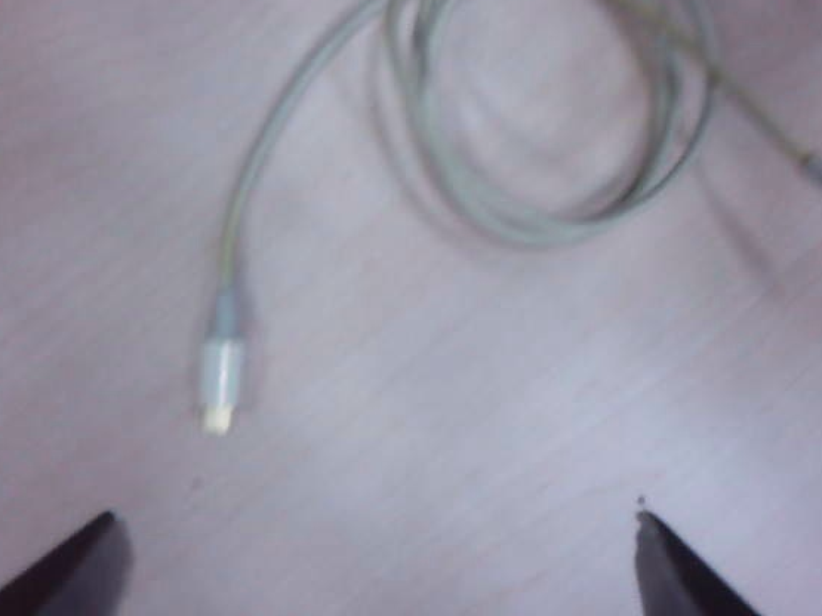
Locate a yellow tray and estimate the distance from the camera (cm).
I'd need a view that shows the yellow tray, and this one doesn't.
In the approach direction, what's the distance between the fingertips and the white plug near (x=224, y=379)? A rough figure will do.
7 centimetres
